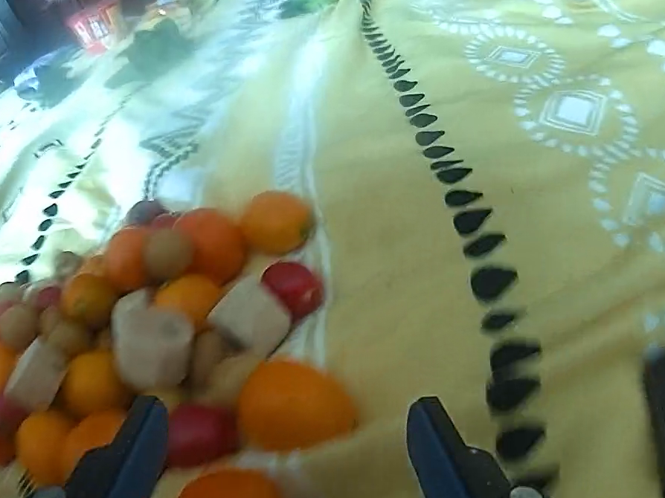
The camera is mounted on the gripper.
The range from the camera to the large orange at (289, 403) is 15.0cm.
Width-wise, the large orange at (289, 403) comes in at 4.1cm.
